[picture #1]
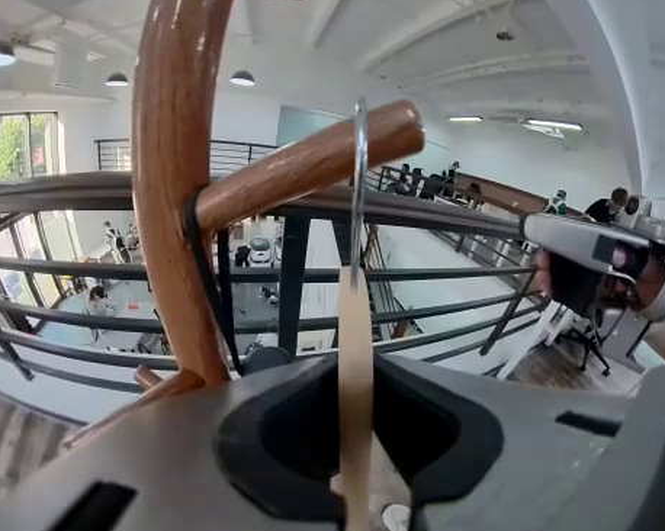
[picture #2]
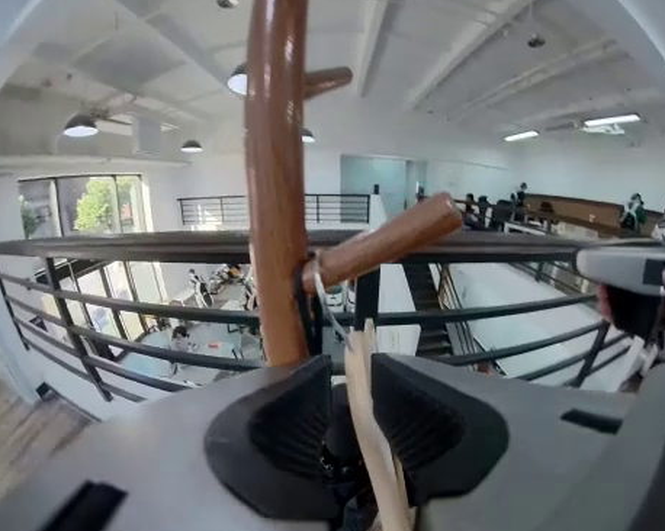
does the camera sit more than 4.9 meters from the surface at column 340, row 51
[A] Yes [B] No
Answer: [B]
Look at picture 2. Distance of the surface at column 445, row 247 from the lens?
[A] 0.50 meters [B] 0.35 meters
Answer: [A]
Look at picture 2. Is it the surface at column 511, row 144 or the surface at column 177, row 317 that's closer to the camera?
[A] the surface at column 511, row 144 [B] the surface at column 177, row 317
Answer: [B]
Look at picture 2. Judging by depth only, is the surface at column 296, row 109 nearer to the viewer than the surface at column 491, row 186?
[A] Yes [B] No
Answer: [A]
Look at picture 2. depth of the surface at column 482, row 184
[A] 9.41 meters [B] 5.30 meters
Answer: [B]
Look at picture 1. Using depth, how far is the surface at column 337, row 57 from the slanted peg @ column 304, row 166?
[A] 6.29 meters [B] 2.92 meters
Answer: [A]
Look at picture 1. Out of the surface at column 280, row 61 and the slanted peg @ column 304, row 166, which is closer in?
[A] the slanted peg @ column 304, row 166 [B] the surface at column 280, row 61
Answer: [A]
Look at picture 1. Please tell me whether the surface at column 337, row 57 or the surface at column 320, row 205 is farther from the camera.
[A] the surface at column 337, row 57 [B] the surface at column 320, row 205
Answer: [A]
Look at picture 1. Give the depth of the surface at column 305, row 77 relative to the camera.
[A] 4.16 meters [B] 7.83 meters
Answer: [A]
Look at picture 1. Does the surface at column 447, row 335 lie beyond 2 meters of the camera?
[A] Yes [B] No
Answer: [B]
